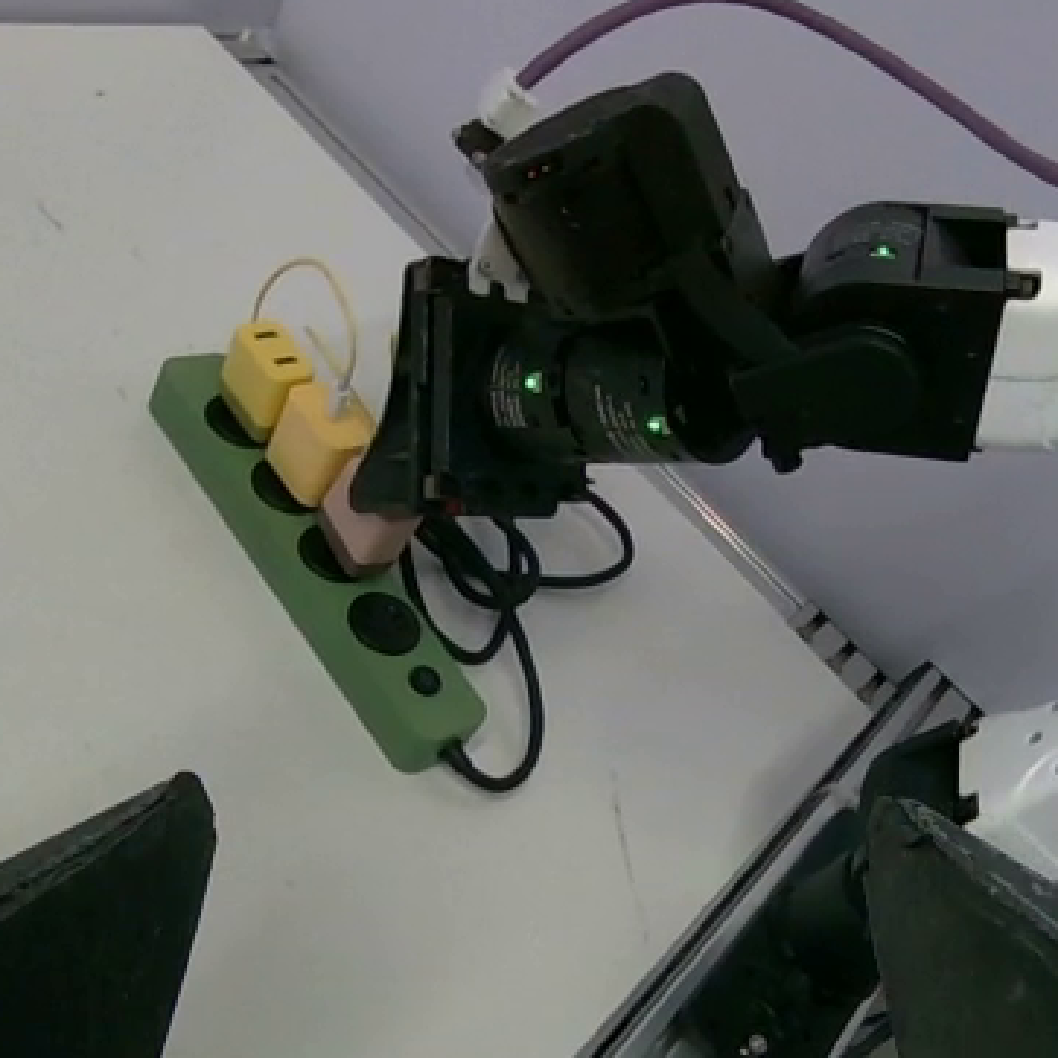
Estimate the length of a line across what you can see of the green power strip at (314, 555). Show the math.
Physical span ≈ 24.2 cm
Endpoints: (180, 360), (448, 749)
Apparent span = √((448 - 180)² + (749 - 360)²) = 472 px
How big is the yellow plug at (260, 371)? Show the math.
Physical span ≈ 4.5 cm
Endpoints: (232, 410), (288, 335)
Apparent span = √((288 - 232)² + (410 - 335)²) = 94 px
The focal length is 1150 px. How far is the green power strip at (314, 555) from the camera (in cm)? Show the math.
Depth = focal length · physical span / apparent span = 1150 · 24.2 / 472 = 59.0 cm
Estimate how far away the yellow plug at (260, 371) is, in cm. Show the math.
Depth = focal length · physical span / apparent span = 1150 · 4.5 / 94 = 55.1 cm
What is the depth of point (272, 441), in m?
0.55
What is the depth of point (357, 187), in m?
0.81
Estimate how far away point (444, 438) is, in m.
0.45
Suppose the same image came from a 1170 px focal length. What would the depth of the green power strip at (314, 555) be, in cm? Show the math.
Depth = focal length · physical span / apparent span = 1170 · 24.2 / 472 = 60.0 cm
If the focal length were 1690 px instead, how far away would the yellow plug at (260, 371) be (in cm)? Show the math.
Depth = focal length · physical span / apparent span = 1690 · 4.5 / 94 = 80.9 cm
